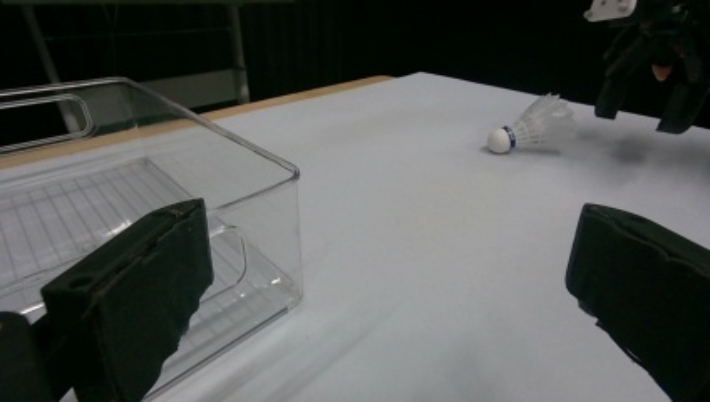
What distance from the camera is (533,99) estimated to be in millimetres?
576

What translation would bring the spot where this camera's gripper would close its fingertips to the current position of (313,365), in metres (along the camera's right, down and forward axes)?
(-0.029, 0.069, 0.055)

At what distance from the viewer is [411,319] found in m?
0.194

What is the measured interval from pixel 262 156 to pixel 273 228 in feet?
0.131

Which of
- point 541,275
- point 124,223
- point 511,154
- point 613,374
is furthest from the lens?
point 511,154

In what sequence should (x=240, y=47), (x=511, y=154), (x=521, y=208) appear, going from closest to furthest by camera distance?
(x=521, y=208), (x=511, y=154), (x=240, y=47)

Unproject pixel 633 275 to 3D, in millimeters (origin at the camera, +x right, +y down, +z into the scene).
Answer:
(53, 14, 69)

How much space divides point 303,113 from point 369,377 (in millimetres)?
384

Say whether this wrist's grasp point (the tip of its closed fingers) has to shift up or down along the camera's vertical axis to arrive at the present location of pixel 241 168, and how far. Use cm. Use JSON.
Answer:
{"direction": "up", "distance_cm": 2.6}

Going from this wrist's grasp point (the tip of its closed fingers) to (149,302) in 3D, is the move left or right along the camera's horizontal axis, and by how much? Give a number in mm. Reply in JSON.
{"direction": "left", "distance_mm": 48}

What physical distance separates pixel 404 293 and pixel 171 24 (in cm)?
190.2

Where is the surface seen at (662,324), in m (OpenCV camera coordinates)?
(0.055, 0.022, 0.064)

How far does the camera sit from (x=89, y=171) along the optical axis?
322 mm

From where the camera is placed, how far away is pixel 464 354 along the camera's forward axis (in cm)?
17.6

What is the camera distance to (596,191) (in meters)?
0.321

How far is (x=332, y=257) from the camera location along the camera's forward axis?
0.774 feet

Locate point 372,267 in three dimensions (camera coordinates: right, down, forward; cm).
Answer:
(1.1, 4.1, 22.9)

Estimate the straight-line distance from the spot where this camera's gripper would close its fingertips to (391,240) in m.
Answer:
0.142

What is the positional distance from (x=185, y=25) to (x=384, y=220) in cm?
183.4

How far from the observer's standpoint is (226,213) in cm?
14.1

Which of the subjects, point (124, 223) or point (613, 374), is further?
point (124, 223)

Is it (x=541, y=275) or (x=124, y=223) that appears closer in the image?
(x=541, y=275)

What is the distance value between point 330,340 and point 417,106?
1.366ft

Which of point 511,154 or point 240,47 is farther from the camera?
point 240,47

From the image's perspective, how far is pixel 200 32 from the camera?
1727 millimetres

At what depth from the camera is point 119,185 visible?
0.305 meters

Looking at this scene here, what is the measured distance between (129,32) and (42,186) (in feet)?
5.491
